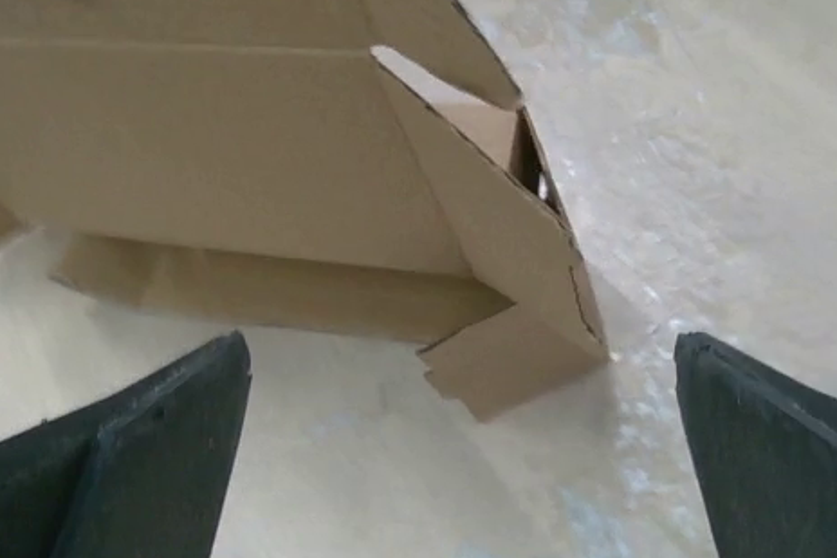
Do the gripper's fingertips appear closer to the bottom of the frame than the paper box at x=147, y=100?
yes

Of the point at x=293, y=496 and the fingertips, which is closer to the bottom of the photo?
the point at x=293, y=496

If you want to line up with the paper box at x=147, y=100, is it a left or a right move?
left

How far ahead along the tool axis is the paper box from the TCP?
about 5.7 centimetres

